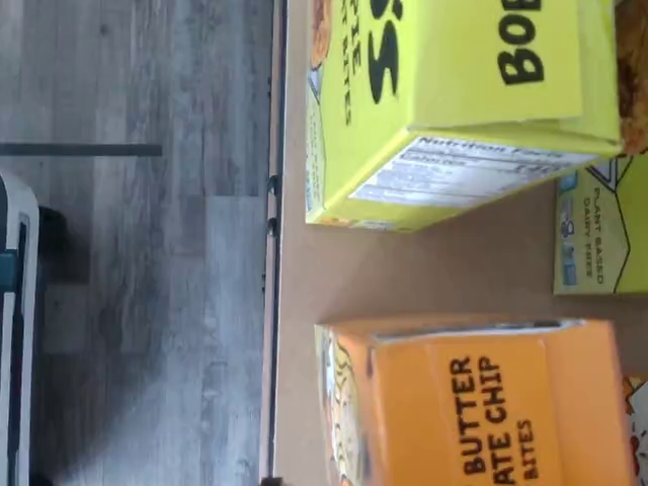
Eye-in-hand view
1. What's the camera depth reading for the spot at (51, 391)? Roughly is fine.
Roughly 931mm.
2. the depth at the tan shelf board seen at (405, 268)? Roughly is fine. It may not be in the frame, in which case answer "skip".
Roughly 272mm.
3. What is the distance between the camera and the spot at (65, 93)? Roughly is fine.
Roughly 983mm.
